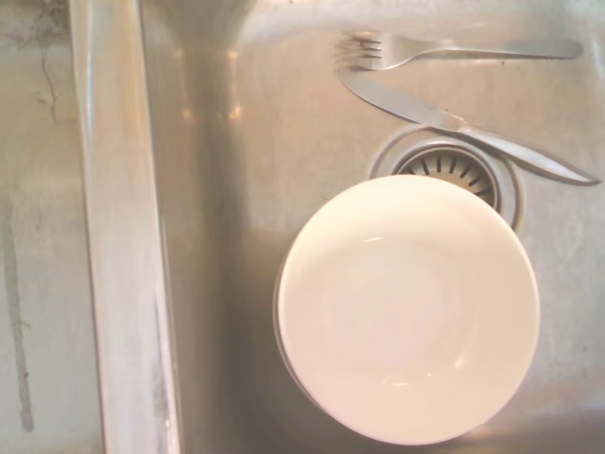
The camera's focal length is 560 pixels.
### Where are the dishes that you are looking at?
They are in a stainless steel kitchen sink.

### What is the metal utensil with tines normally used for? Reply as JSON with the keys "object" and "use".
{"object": "fork", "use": "picking up and eating food"}

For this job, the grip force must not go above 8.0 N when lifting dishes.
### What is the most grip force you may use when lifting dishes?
I may use at most 8.0 N of grip force.

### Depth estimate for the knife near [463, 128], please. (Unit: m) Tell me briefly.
The knife near [463, 128] sits about 0.452 metres away.

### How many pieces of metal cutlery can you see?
Two pieces

